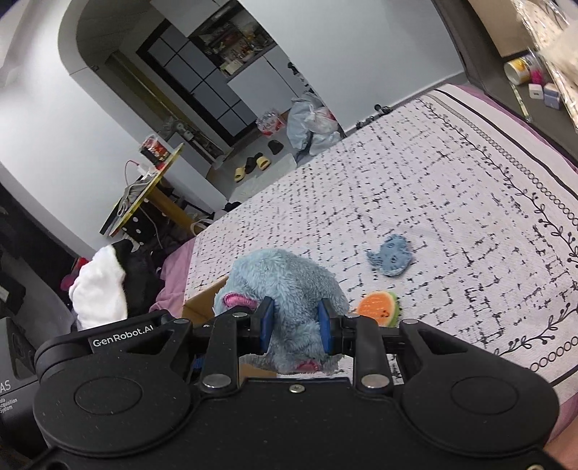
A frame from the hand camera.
Please compare the surface at (430, 111) and the surface at (206, 29) and say which is nearer to the camera.
the surface at (430, 111)
What's the distance to the surface at (218, 201) from the camera position? A rough figure will do. Don't use digits.
two hundred fourteen centimetres
How much distance separates the camera from the surface at (148, 171)? A rough figure will do. Don't use digits.
one hundred seventeen centimetres
Nearer to camera: the surface at (296, 19), or the surface at (418, 220)?
the surface at (418, 220)
Can you tell how far the surface at (489, 169) is from the camera? A rough figure will do. Don't use digits.
thirty-four centimetres
So how far is the surface at (148, 171) from the surface at (218, 201)? A rough figure will do. Don't use digits.
ninety-seven centimetres
